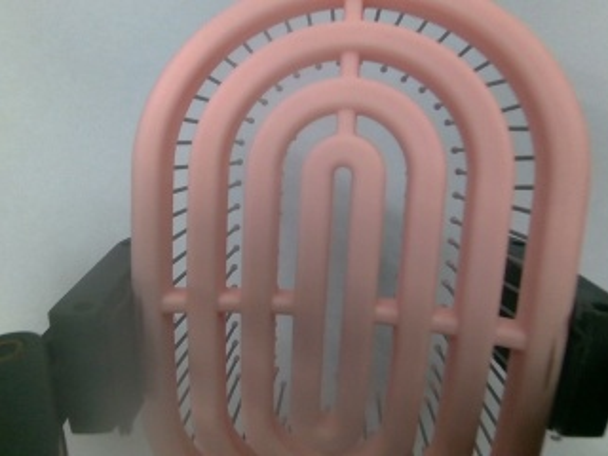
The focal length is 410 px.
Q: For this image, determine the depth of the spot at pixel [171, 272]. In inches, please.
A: 3.0 inches
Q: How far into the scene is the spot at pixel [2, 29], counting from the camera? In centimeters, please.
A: 17.7 centimeters
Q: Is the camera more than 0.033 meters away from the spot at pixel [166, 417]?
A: Yes
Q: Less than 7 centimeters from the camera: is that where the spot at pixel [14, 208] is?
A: No
